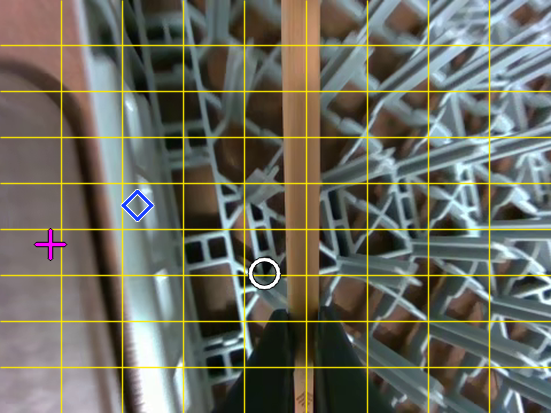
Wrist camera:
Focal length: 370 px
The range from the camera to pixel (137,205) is 138 mm.
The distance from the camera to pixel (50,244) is 219 mm.
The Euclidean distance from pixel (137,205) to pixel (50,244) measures 115 mm.
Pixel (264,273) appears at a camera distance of 227 mm.
